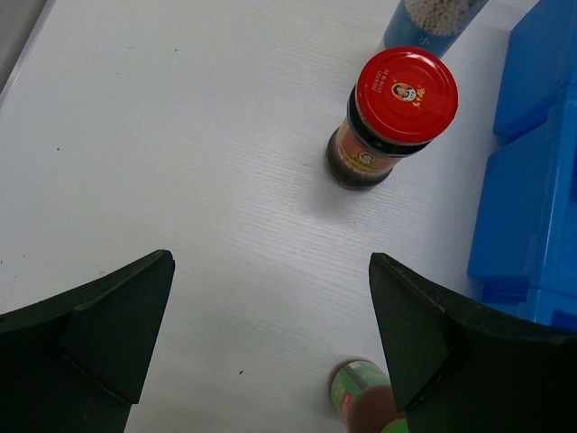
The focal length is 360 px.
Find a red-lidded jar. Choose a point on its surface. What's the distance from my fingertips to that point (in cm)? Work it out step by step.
Where the fingertips would meet: pixel (268, 259), depth ~ 14.9 cm
Red-lidded jar: pixel (403, 101), depth ~ 22.3 cm
Forward = object depth - fingertip depth = 22.3 - 14.9 = 7.4 cm
Right of the fingertips ~ 8.2 cm
Down from the fingertips ~ -9.2 cm
Total distance = sqrt(forward**2 + right**2 + down**2) = sqrt(7.4**2 + 8.2**2 + (-9.2)**2) = 14.4 cm
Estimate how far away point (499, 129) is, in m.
0.358
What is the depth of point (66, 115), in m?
0.351
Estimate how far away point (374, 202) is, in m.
0.350
